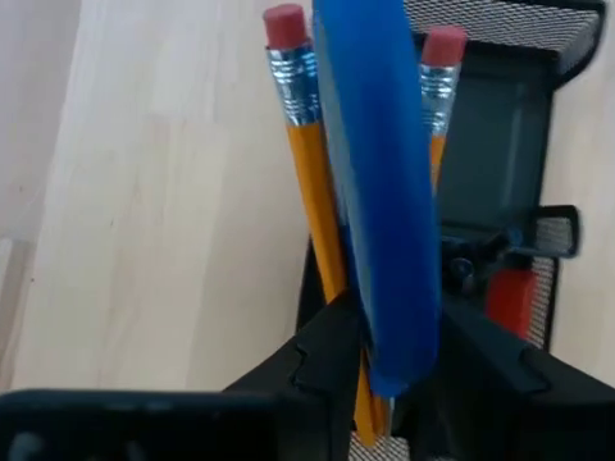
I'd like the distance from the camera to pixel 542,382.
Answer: 5.8 centimeters
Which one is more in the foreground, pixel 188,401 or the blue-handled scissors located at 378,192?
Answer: Pixel 188,401
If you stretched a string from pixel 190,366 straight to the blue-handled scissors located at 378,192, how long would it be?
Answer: 20.3 centimeters
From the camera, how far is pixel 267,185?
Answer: 22.7 centimeters
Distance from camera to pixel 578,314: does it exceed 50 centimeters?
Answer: No
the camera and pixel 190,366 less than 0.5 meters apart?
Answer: Yes
